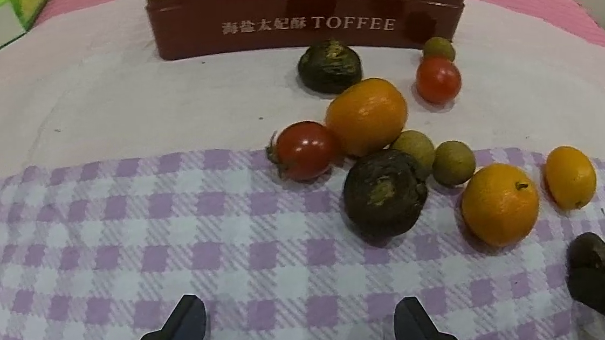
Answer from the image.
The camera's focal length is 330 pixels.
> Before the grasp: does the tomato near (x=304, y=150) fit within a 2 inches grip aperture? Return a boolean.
True
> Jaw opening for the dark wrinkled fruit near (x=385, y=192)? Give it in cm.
Probably around 3.6 centimetres.
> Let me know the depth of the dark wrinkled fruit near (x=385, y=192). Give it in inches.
Looks like 5.4 inches.
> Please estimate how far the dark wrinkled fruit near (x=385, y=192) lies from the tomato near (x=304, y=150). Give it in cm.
Somewhere around 4.0 centimetres.
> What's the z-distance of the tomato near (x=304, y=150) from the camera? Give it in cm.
Depth: 14.6 centimetres.
